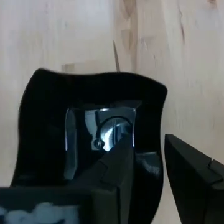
The square mini plate at x=91, y=137 lies to the gripper's left.
